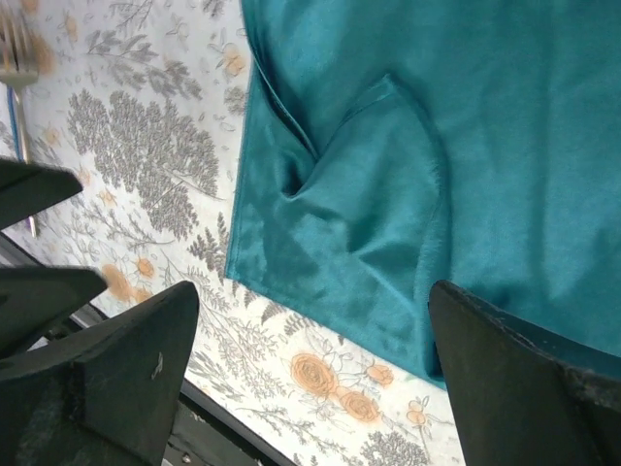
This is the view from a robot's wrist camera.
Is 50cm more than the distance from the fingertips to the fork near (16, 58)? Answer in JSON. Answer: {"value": true}
